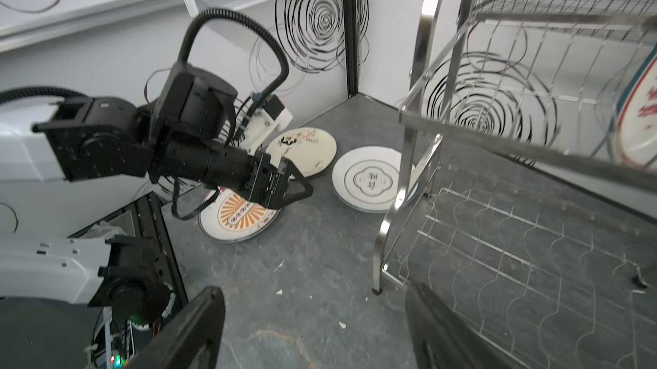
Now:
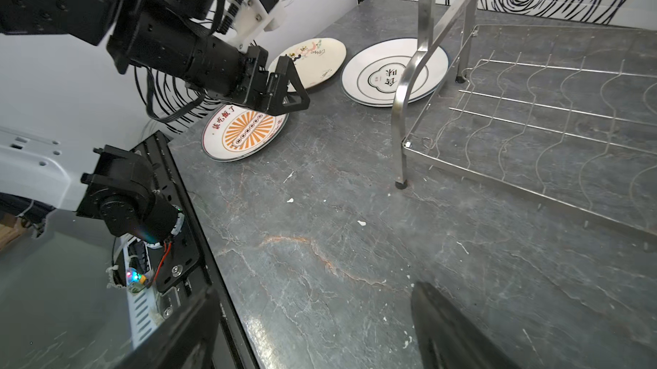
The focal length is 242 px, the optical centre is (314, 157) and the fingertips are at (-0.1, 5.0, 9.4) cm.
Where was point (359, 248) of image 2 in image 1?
[339, 351]
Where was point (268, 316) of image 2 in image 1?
out of view
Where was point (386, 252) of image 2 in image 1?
[362, 358]
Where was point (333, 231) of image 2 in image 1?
[317, 331]
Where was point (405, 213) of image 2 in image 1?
[378, 319]
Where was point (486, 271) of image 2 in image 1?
out of view
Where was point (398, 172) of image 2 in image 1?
[375, 280]
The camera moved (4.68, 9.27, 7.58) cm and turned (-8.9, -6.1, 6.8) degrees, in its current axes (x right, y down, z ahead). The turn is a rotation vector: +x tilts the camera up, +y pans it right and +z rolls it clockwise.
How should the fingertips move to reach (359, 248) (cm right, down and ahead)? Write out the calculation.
Same point in image 1: (339, 351)
Lens distortion: small, but non-square pixels can throw off triangulation
Estimated depth ≈ 30.5 cm
Right of the camera ≈ 5.7 cm
Down from the camera ≈ 10.8 cm
Offset = (right, down, depth) - fingertips = (5.7, 10.8, 30.5) - (-0.1, 5.0, 9.4) = (5.8, 5.8, 21.1) cm
Between the fingers? no
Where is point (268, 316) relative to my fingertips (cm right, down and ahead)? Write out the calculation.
Same point in image 1: out of view, so can't triangulate
Estimated depth ≈ 29.0 cm
Right of the camera ≈ -5.5 cm
Down from the camera ≈ 17.9 cm
Offset = (right, down, depth) - fingertips = (-5.5, 17.9, 29.0) - (-0.1, 5.0, 9.4) = (-5.4, 12.9, 19.6) cm
Between the fingers? no
